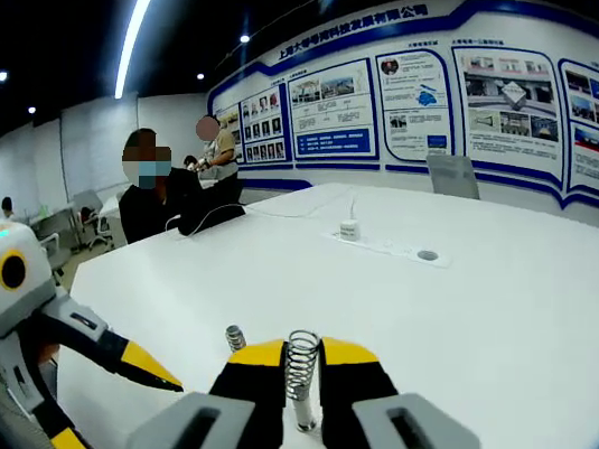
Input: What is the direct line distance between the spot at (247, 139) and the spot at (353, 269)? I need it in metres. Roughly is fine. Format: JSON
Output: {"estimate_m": 3.67}
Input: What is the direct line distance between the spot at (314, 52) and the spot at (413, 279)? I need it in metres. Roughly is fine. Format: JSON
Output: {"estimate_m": 2.84}
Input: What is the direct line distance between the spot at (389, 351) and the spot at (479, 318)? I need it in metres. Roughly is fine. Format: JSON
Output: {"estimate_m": 0.13}
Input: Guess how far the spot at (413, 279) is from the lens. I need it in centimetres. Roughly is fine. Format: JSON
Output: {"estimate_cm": 32}
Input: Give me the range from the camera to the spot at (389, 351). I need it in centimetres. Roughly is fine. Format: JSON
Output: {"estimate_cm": 20}
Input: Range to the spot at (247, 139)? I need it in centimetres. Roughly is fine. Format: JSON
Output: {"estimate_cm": 361}
